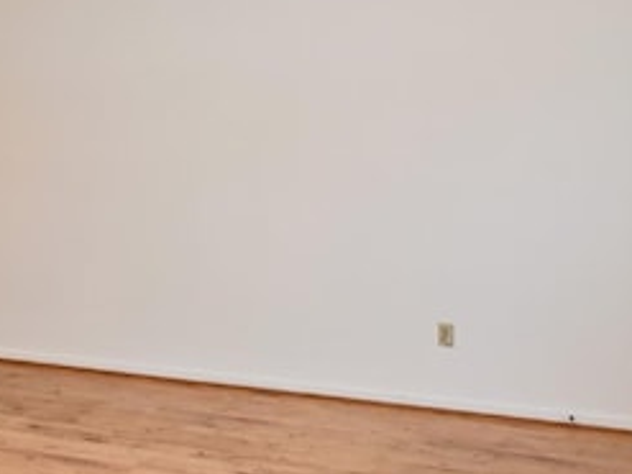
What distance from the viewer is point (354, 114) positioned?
4571 millimetres

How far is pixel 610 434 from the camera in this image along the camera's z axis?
14.5 feet

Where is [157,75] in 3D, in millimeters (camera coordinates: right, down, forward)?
(-986, -1001, 4763)

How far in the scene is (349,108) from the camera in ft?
15.0

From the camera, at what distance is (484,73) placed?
445cm

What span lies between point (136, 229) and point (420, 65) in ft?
6.35

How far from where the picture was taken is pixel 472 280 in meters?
4.54

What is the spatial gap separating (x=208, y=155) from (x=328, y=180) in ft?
2.42

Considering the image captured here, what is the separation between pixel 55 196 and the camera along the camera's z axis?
195 inches

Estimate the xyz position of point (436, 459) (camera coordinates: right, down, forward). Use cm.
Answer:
(51, 100, 383)

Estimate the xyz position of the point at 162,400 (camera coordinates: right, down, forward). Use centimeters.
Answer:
(-88, 92, 444)

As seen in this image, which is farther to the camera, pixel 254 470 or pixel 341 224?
pixel 341 224

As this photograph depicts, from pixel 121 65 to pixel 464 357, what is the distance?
264 cm

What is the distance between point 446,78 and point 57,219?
99.6 inches

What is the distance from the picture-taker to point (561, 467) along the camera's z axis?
3868mm

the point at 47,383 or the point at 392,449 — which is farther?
the point at 47,383

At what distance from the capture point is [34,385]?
4.56 m

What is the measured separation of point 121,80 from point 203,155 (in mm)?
727

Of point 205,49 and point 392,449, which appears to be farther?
point 205,49

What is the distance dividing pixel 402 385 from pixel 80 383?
1.88 m

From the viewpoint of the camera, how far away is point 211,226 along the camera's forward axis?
15.6 feet
